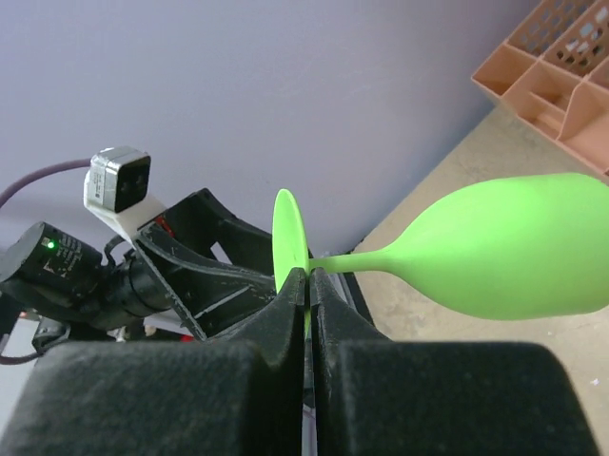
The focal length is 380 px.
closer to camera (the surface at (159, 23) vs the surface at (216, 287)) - The surface at (216, 287)
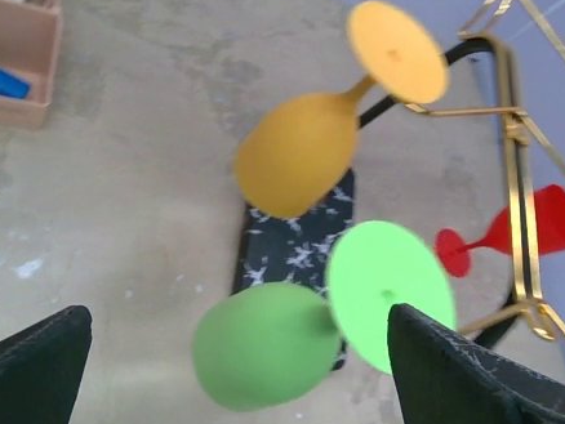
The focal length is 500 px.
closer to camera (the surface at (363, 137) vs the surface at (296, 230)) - The surface at (296, 230)
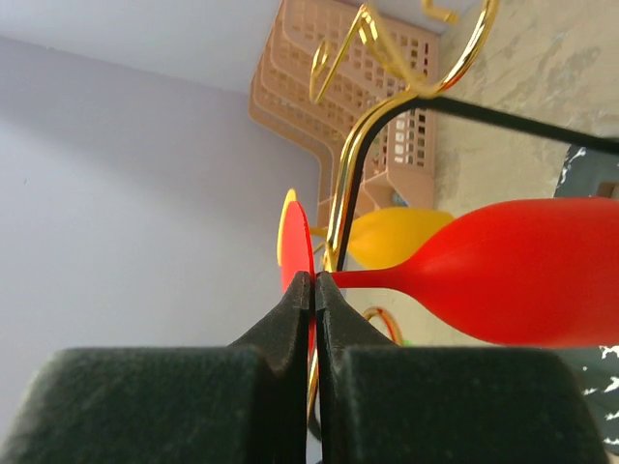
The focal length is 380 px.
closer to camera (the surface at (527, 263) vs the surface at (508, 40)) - The surface at (527, 263)
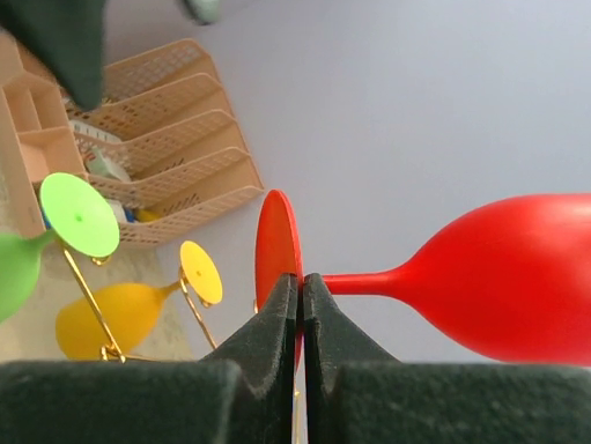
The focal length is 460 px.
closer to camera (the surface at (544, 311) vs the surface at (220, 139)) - The surface at (544, 311)
